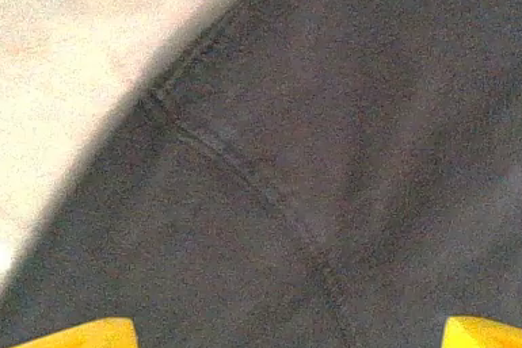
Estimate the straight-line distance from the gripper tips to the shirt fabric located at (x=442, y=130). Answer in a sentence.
The distance from the fingertips to the shirt fabric located at (x=442, y=130) is 0.142 m.
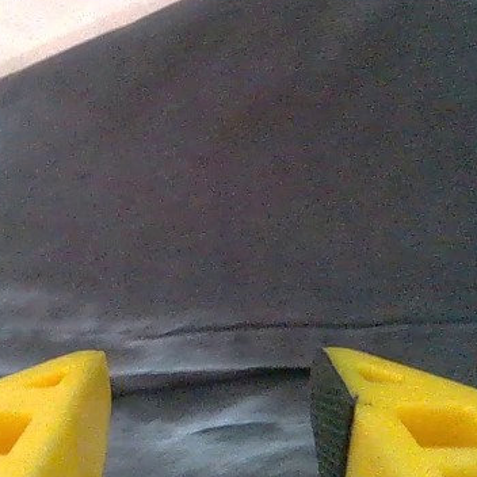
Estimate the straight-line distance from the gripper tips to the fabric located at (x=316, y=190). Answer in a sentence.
The distance from the fingertips to the fabric located at (x=316, y=190) is 0.071 m.
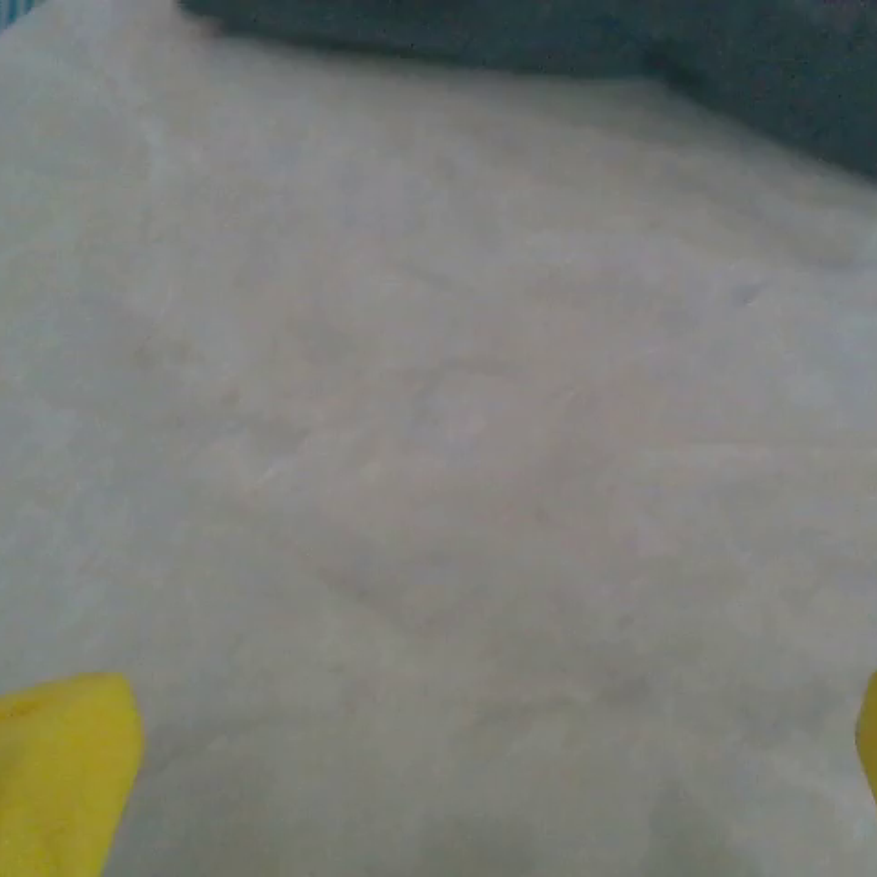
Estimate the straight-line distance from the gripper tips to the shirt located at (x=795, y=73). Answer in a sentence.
The distance from the fingertips to the shirt located at (x=795, y=73) is 0.210 m.
